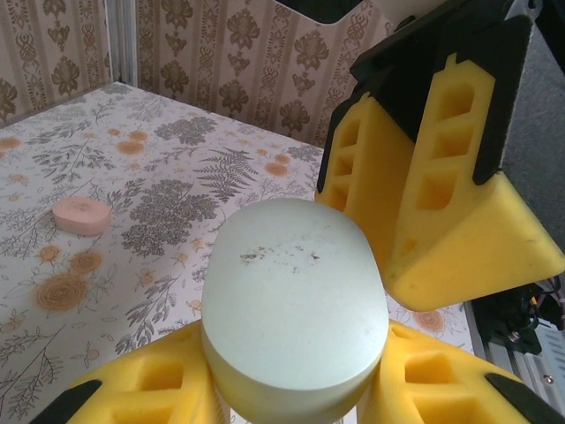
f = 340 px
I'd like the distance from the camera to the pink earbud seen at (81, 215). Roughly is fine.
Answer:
That's 15 in.
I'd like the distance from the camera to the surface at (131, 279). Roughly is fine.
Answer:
That's 14 in.
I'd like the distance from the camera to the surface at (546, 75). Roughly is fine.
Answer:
That's 3 in.
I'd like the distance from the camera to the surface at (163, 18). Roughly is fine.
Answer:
That's 27 in.
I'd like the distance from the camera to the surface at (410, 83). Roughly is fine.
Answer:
That's 5 in.
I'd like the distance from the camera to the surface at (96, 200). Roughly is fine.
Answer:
That's 17 in.
